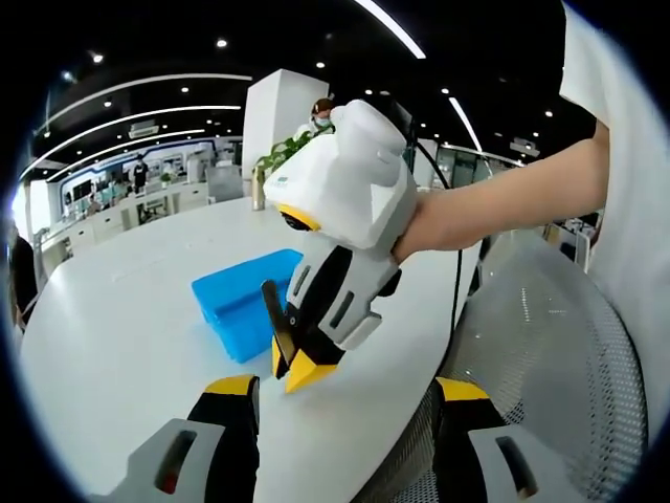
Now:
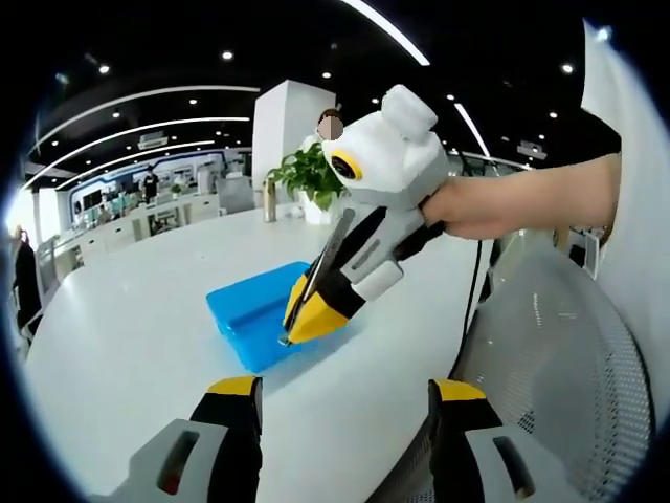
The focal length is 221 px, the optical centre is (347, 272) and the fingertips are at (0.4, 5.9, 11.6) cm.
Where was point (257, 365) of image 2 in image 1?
[242, 354]
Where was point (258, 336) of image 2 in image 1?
[243, 324]
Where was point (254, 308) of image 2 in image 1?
[240, 296]
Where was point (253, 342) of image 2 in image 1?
[239, 330]
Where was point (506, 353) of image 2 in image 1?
[495, 348]
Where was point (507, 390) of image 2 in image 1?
[497, 384]
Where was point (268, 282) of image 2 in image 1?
[254, 270]
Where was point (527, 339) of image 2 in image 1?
[516, 334]
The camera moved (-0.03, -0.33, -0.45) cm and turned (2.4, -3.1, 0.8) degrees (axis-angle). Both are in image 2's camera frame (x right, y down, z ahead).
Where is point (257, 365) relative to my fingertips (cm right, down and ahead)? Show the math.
Match in image 1: (242, 354)
Lens distortion: too large to triangulate
Estimated depth ≈ 20.4 cm
Right of the camera ≈ -9.5 cm
Down from the camera ≈ 9.7 cm
From the fingertips = (right, down, depth) - fingertips = (-9.5, 9.7, 20.4) - (0.4, 5.9, 11.6) = (-9.9, 3.8, 8.8) cm
Would the fingertips close on that exact spot? no
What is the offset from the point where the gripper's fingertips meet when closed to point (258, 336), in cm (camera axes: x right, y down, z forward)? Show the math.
Match in image 1: (243, 324)
Lens distortion: small
Corrected for the turn = (243, 324) rotated by (-2.4, 3.1, -0.8) degrees = (257, 334)
Shift in y = 334 - 336 = -2 px, too small to triangulate
Estimated depth ≈ 19.4 cm
Right of the camera ≈ -8.6 cm
Down from the camera ≈ 6.2 cm
From the fingertips = (right, down, depth) - fingertips = (-8.6, 6.2, 19.4) - (0.4, 5.9, 11.6) = (-9.0, 0.3, 7.8) cm
Would the fingertips close on that exact spot? no
